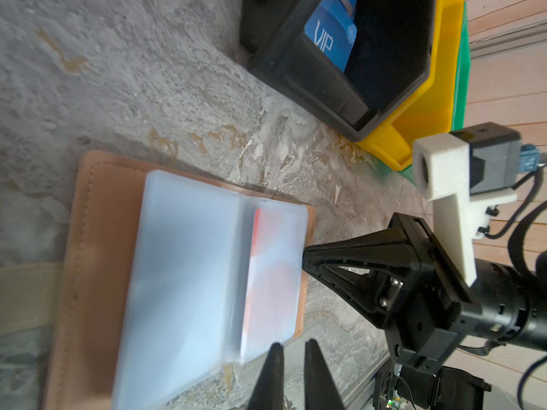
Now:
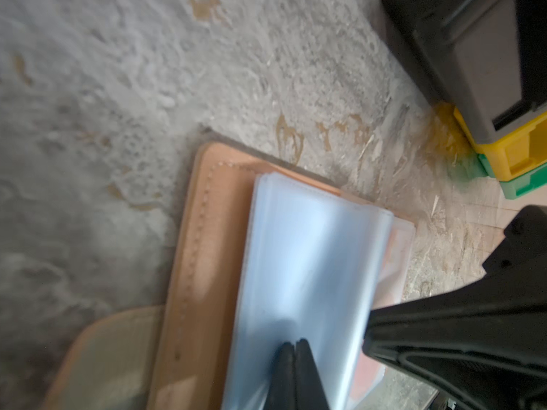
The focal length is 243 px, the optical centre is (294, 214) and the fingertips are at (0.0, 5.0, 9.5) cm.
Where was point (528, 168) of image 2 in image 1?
[410, 159]
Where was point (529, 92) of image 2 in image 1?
[372, 102]
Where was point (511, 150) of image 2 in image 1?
[385, 145]
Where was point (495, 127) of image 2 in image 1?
[355, 128]
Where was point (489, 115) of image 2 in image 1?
[344, 120]
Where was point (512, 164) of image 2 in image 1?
[398, 156]
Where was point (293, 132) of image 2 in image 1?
[167, 141]
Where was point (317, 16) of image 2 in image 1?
[176, 59]
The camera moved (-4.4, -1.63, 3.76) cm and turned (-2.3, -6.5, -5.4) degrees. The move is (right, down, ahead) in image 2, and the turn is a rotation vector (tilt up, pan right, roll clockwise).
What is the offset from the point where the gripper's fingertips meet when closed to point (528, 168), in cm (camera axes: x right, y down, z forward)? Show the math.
Match in image 1: (410, 159)
Lens distortion: small
Corrected for the turn = (410, 159) rotated by (2.3, 6.5, 5.4) degrees = (453, 158)
Parallax in x = 453 - 528 = -75 px
Pixels from centre = 453 - 294 = 159 px
Depth = (focal length · move right - pixels from centre · move ahead) / parallax = (243 · (-4.4) - 159 · 3.76) / (-75) = (-1069.2 - 597.84) / (-75) = -1667.04 / (-75) = 22.2 cm
Right of the camera ≈ 21.4 cm
Down from the camera ≈ -4.0 cm
From the fingertips = (right, down, depth) - fingertips = (21.4, -4.0, 22.2) - (0.0, 5.0, 9.5) = (21.4, -9.0, 12.7) cm
If I closed now, would that point be between the fingertips? no
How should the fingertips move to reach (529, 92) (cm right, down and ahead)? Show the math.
Match in image 1: (372, 102)
Lens distortion: small
Corrected for the turn = (372, 102) rotated by (2.3, 6.5, 5.4) degrees = (417, 94)
Parallax in x = 417 - 529 = -112 px
Pixels from centre = 417 - 294 = 123 px
Depth = (focal length · move right - pixels from centre · move ahead) / parallax = (243 · (-4.4) - 123 · 3.76) / (-112) = (-1069.2 - 462.48) / (-112) = -1531.68 / (-112) = 13.7 cm
Right of the camera ≈ 13.3 cm
Down from the camera ≈ -6.5 cm
From the fingertips = (right, down, depth) - fingertips = (13.3, -6.5, 13.7) - (0.0, 5.0, 9.5) = (13.3, -11.5, 4.2) cm
If I closed now, would that point be between the fingertips? no
